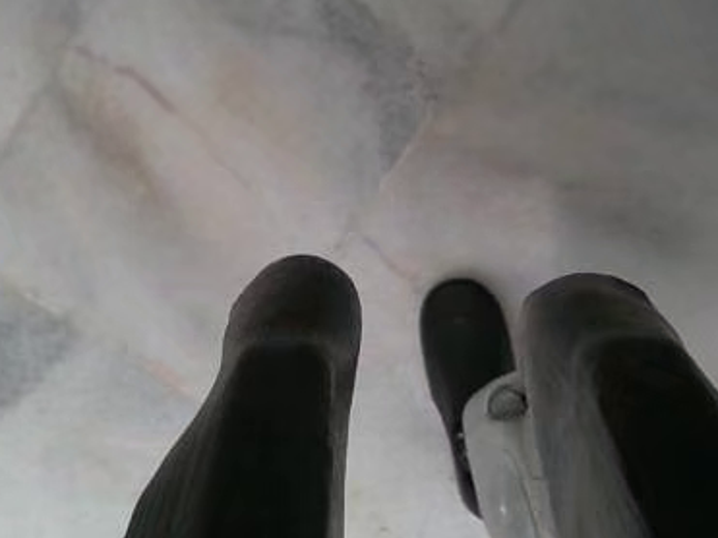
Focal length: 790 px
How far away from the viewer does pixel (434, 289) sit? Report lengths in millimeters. ~626 millimeters
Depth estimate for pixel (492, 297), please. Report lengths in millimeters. ~620 millimeters
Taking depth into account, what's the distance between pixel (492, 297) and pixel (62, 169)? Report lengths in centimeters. ~36.2 centimeters
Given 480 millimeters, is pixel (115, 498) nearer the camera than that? nope
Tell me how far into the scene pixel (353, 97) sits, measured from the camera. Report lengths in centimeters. ~62.5 centimeters
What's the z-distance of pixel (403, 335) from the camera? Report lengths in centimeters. ~63.5 centimeters
